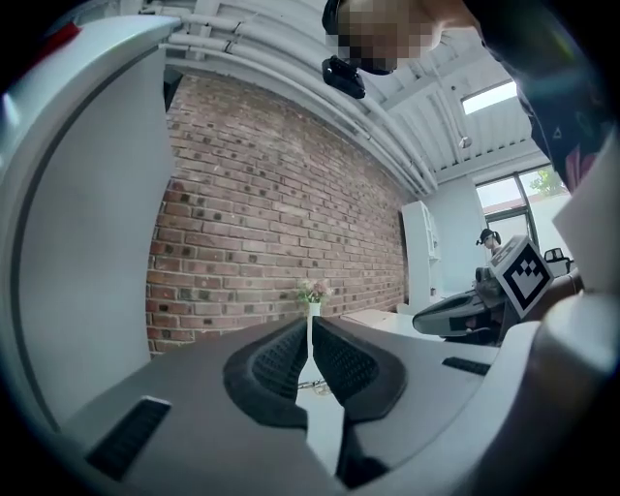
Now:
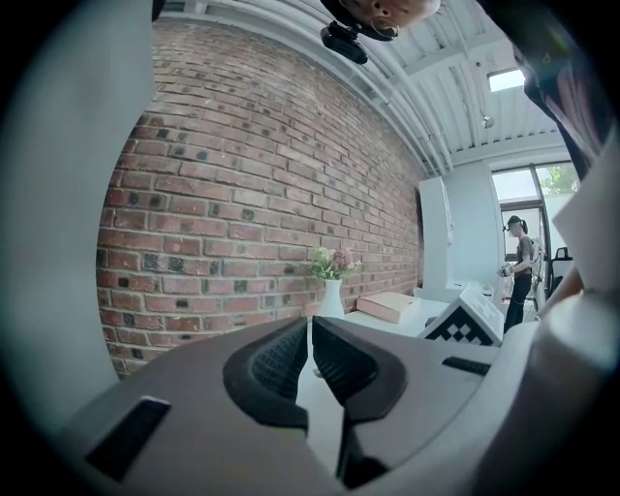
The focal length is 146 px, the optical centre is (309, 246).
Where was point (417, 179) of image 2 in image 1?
[400, 203]
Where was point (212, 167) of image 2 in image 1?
[226, 225]
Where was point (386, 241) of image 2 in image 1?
[366, 266]
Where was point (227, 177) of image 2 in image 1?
[237, 233]
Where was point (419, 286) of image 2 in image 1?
[406, 301]
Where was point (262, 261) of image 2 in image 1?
[263, 290]
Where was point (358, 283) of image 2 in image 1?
[341, 303]
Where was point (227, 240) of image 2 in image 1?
[239, 277]
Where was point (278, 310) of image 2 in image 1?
hidden
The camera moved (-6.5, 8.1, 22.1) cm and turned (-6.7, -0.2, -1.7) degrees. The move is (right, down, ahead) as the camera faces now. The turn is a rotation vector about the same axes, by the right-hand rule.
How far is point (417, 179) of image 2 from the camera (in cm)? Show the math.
In image 1: (400, 203)
Lens distortion: too large to triangulate
Depth ≈ 164.8 cm
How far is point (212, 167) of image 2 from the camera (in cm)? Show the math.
In image 1: (226, 225)
Lens distortion: too large to triangulate
Depth ≈ 40.5 cm
